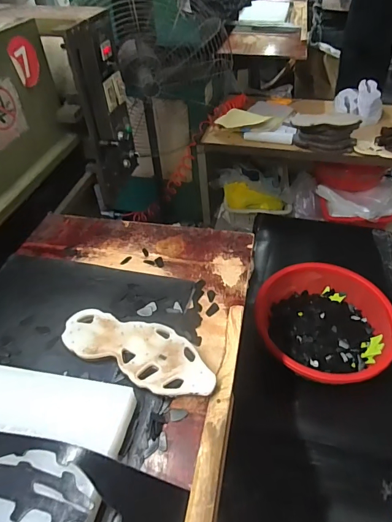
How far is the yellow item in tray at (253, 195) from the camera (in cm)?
193.5
